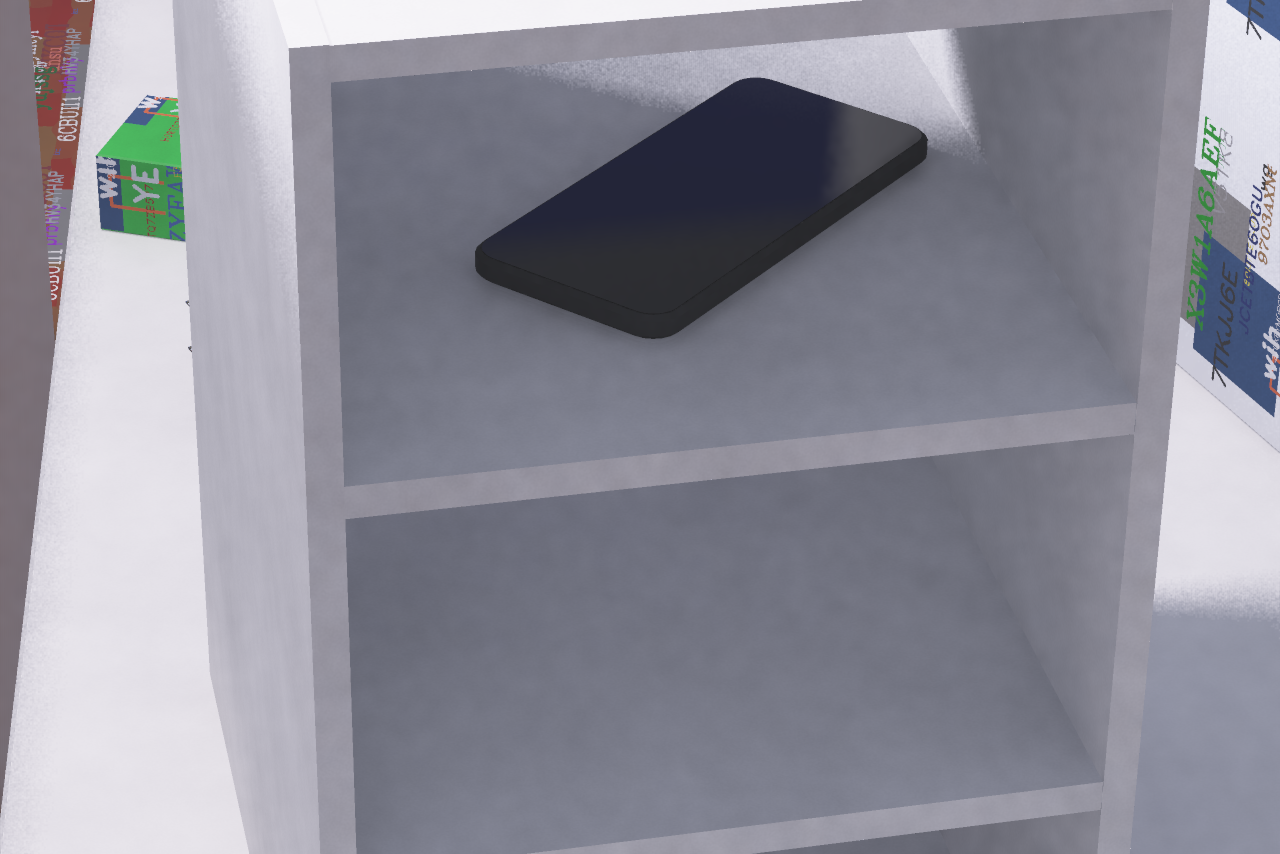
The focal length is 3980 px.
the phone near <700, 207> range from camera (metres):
1.21
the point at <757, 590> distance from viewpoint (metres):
1.29
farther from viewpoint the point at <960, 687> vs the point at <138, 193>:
point at <138, 193>
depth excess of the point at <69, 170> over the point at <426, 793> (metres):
2.03
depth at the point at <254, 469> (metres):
1.23
